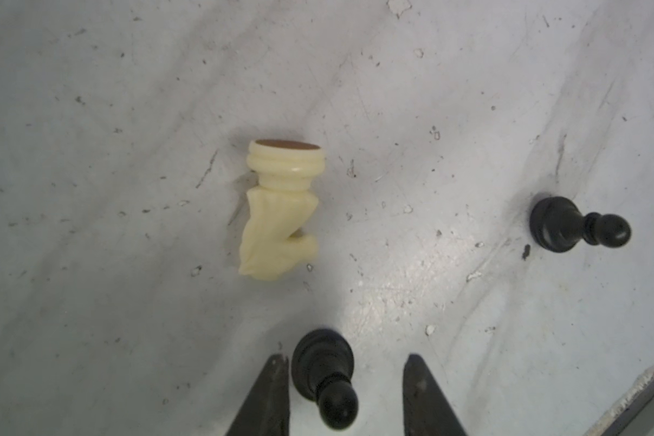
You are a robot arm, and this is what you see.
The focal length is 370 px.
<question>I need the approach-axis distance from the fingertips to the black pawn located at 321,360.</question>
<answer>1.3 centimeters</answer>
